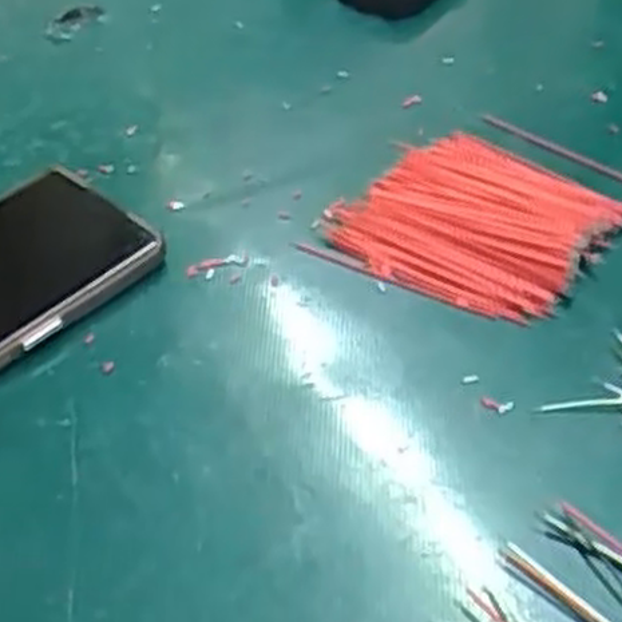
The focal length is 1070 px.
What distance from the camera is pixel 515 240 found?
0.40 metres

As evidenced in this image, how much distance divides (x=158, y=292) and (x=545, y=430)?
151 millimetres

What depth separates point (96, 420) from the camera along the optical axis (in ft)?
1.18

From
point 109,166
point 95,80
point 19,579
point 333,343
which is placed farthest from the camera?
point 95,80

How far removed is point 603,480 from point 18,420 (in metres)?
0.19

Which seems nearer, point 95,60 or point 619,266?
point 619,266

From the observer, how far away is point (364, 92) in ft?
1.62

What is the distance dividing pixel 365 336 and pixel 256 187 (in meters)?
0.10

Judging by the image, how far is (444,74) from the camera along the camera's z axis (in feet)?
1.61

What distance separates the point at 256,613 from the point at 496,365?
0.398ft

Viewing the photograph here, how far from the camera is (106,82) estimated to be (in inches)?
19.94

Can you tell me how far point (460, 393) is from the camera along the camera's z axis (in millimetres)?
365

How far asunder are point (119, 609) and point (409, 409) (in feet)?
0.38

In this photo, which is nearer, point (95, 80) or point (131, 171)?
point (131, 171)

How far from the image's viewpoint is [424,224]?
415 millimetres

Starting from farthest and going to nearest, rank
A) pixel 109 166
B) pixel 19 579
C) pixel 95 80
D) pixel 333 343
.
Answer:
pixel 95 80 → pixel 109 166 → pixel 333 343 → pixel 19 579

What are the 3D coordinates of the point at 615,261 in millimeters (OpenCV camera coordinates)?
(113, -19, 406)

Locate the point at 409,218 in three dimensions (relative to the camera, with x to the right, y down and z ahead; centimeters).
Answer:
(3.8, -3.6, 41.8)

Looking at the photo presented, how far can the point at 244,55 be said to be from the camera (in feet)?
1.70

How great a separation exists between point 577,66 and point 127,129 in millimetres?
205

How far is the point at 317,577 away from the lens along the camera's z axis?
317 mm

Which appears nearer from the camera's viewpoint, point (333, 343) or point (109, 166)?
point (333, 343)

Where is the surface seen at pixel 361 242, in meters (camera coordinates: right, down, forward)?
(0.020, -0.027, 0.417)
